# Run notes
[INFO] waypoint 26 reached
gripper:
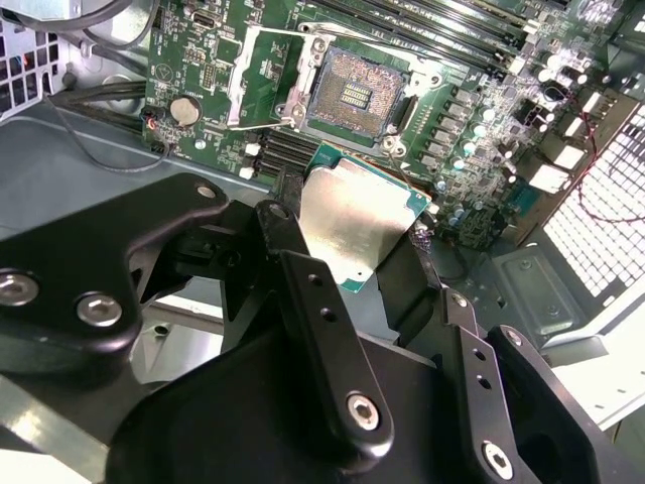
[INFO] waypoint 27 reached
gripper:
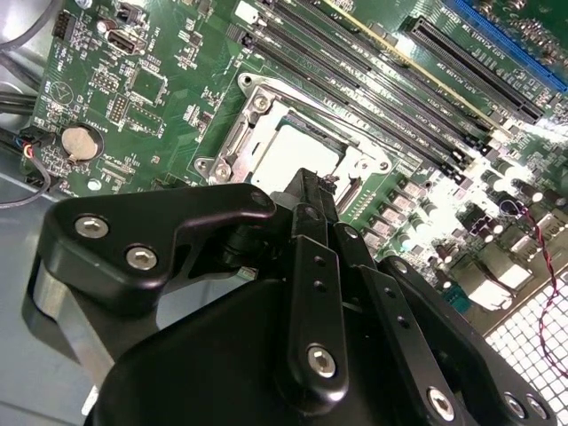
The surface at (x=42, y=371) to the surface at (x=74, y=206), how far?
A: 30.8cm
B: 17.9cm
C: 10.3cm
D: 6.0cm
C
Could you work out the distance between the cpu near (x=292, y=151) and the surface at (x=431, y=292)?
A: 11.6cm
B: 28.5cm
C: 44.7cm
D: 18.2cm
A
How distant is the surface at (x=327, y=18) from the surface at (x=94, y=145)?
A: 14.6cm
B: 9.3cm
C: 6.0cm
A
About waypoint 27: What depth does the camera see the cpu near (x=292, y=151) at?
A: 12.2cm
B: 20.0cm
B
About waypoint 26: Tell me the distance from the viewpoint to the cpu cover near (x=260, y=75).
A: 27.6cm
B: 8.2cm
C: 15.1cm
A
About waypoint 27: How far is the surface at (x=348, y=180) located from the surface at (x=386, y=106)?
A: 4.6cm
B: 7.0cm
A
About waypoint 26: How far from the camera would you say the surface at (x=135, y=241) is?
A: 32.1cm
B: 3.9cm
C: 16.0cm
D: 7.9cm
D
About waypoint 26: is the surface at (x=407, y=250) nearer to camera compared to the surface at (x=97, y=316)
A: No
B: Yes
A
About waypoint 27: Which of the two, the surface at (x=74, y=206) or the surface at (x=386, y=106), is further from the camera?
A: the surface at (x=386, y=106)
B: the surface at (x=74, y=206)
A
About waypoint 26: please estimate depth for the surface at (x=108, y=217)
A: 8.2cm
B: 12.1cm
A
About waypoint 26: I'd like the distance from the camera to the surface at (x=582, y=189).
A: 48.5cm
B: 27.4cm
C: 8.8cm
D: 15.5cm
B
